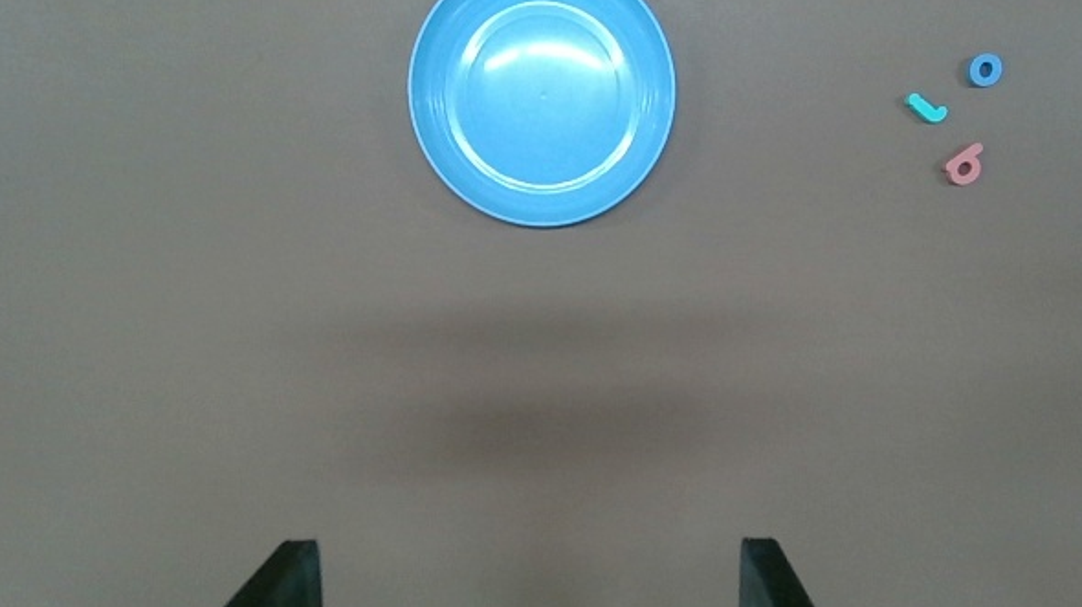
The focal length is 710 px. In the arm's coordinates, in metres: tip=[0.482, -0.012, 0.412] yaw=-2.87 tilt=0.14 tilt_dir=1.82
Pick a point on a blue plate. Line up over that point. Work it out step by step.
Blue plate: at (541, 88)
Going straight down, the gripper lands at: (566, 241)
Error right in the picture ≈ -0.015 m
Error up in the picture ≈ 0.120 m
Picture right, in the arm's axes = (cos(yaw), sin(yaw)) = (cos(-2.87), sin(-2.87)) = (-0.963, -0.268)
Picture up, in the arm's axes = (-sin(yaw), cos(yaw)) = (0.268, -0.963)
Move = error right × picture right + error up × picture up = -0.015 × (-0.963, -0.268) + 0.120 × (0.268, -0.963) = (0.047, -0.112) m
New position = tip + move = (0.482, -0.012) + (0.047, -0.112) = (0.529, -0.124) m
Length of the move = √(0.047² + (-0.112)²) = 0.121 m
Already lined up (within 0.02 m)? 0.121 ≥ 0.02, so no
